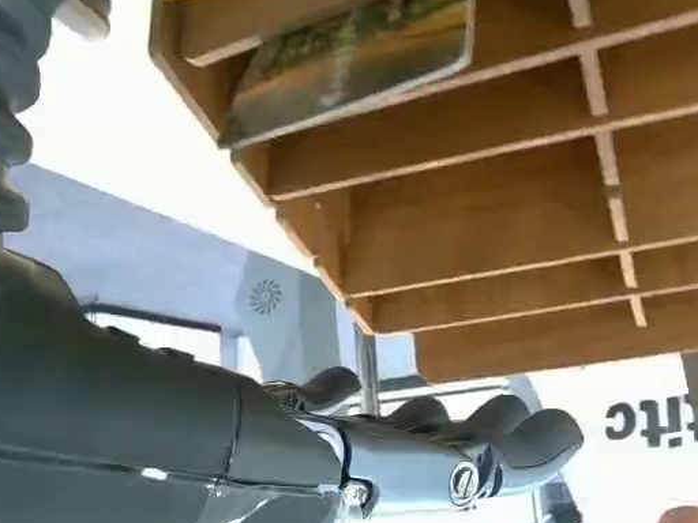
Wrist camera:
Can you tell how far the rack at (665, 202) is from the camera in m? 0.18
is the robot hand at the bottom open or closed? it looks open, with its fingers stretched out.
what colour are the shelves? brown, like wood
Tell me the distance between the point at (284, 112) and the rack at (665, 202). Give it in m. 0.13
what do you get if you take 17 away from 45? 45 minus 17 is 28.
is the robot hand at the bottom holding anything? no, it doesn't seem to be holding anything.
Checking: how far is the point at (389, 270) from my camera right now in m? 0.21
